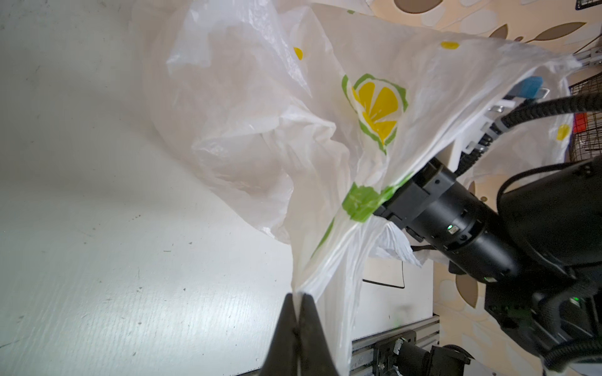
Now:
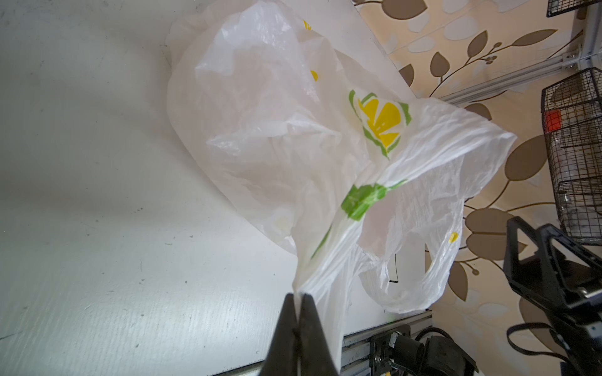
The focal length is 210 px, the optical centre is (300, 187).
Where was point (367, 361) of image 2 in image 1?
[370, 368]
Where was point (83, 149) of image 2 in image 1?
[80, 156]
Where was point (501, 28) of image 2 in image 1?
[523, 21]
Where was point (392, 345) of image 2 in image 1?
[397, 352]
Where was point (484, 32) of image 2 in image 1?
[504, 26]
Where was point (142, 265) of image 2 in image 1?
[140, 273]
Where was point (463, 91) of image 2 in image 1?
hidden
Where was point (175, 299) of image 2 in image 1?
[173, 307]
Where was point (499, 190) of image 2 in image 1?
hidden
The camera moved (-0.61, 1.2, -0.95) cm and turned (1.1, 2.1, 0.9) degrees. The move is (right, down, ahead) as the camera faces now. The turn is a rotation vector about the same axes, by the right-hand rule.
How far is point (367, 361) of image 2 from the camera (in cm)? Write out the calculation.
Match in image 1: (370, 368)
Lens distortion: small, but non-square pixels can throw off triangulation
Depth by eye ≈ 42.6 cm
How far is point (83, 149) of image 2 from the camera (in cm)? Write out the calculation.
Match in image 1: (80, 156)
Lens distortion: small
Corrected for the turn = (80, 156) rotated by (-1.1, -2.1, -0.9) degrees = (63, 163)
Parallax in x = 63 - 83 = -20 px
Pixels from centre = 63 - 300 = -237 px
Depth = (focal length × move right - pixels from centre × move ahead) / parallax = (210 × (-0.61) - (-237) × (-0.95)) / (-20) = (-128.1 - 225.15) / (-20) = -353.25 / (-20) = 17.7 cm
